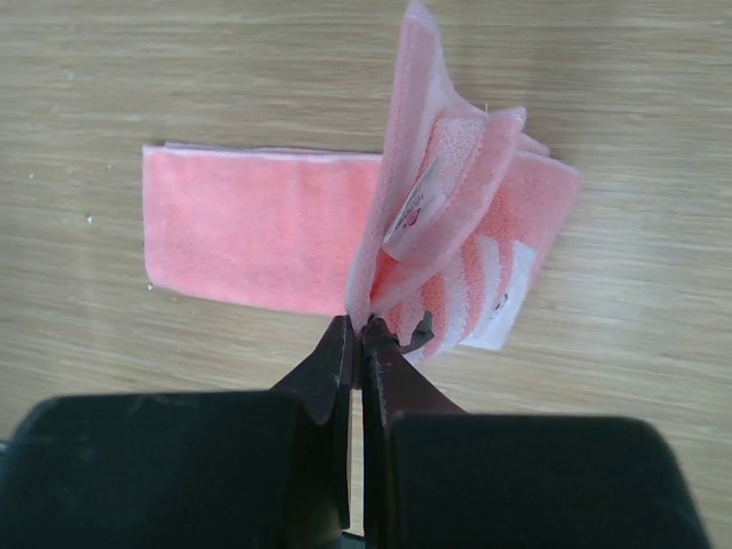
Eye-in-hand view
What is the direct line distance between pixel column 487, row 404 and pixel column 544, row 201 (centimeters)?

16

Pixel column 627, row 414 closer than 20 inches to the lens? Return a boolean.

True

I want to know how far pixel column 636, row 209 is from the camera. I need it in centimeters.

27

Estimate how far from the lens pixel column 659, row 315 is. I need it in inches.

11

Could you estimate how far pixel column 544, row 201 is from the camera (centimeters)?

28

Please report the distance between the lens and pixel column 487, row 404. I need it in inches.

13

